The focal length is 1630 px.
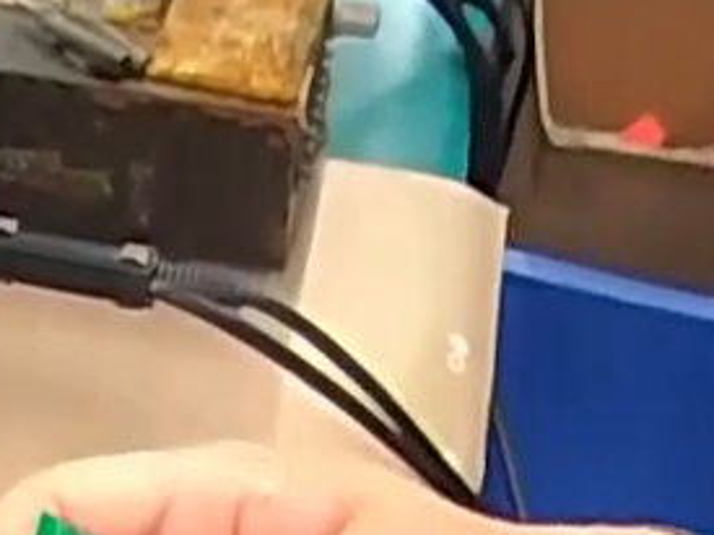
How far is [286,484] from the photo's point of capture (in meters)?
0.350

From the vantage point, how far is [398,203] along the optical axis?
1.797 ft

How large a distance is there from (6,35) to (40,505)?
17.8cm

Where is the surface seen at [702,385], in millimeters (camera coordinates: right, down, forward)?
(230, 78, 1122)

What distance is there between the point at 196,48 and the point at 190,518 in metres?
0.160

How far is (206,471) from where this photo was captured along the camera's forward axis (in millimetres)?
347

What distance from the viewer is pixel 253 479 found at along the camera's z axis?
13.72 inches

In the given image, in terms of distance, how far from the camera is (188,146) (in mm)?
456

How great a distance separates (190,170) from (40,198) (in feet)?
0.161

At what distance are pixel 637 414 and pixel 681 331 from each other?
0.209 ft

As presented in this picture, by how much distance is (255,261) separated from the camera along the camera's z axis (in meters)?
0.491

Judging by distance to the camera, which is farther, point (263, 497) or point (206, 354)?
point (206, 354)

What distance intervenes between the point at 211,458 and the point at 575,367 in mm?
795

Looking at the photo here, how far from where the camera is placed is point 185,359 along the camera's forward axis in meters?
0.464

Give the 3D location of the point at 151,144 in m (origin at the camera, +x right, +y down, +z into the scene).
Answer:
(-0.058, -0.035, 0.457)

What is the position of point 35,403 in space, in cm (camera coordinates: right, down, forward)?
(-9.0, 3.8, 45.2)

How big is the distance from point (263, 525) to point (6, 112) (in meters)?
0.173

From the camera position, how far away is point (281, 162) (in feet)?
1.512

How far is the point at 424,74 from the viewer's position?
1.920ft
